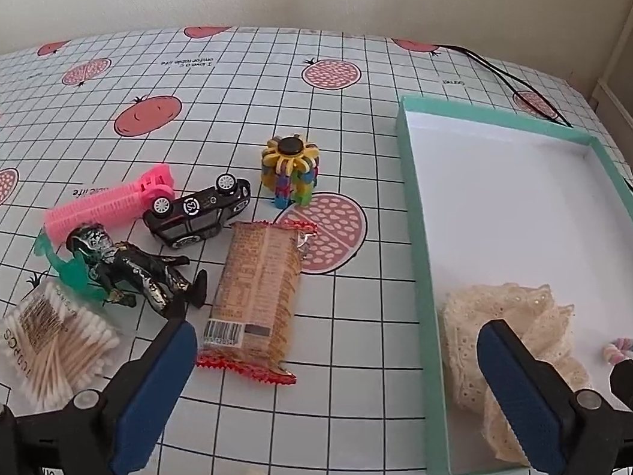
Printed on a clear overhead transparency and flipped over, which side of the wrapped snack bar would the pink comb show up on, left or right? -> right
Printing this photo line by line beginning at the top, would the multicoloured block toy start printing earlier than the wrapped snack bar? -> yes
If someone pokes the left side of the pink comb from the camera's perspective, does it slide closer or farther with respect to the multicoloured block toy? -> closer
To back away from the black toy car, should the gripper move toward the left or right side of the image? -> right
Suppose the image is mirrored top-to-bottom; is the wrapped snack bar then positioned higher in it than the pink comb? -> yes
